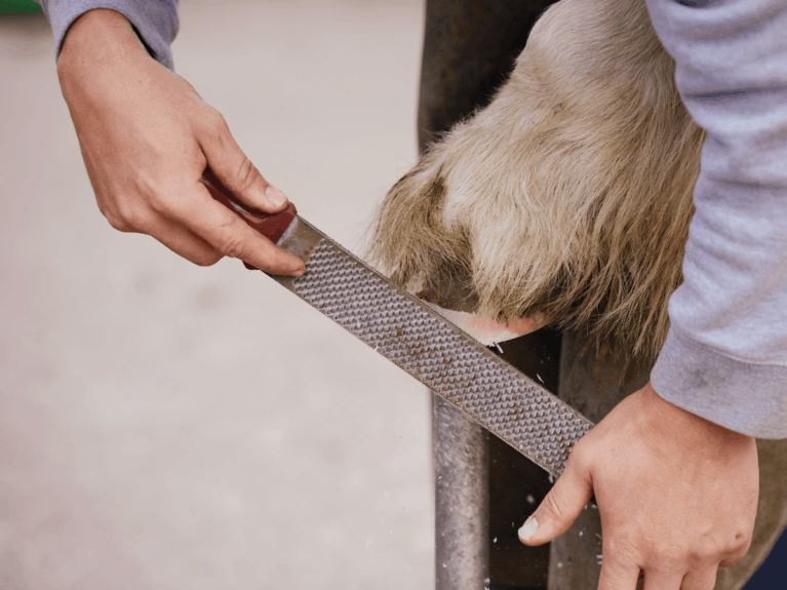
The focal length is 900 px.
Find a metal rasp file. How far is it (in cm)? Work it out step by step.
Position in the image: (419, 340)
Endpoints: (203, 180), (569, 450)
Apparent span = sqrt((569 - 203)^2 + (450 - 180)^2) = 455 px
True span ≈ 30.9 cm
Depth = focal length * true span / apparent span = 900 * 30.9 / 455 = 61.1 cm
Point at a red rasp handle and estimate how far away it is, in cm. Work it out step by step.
Position in the image: (248, 215)
Endpoints: (201, 179), (283, 231)
Apparent span = sqrt((283 - 201)^2 + (231 - 179)^2) = 97 px
True span ≈ 6.3 cm
Depth = focal length * true span / apparent span = 900 * 6.3 / 97 = 58.5 cm
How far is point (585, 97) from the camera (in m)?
0.562
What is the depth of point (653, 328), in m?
0.590
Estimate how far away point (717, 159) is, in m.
0.442
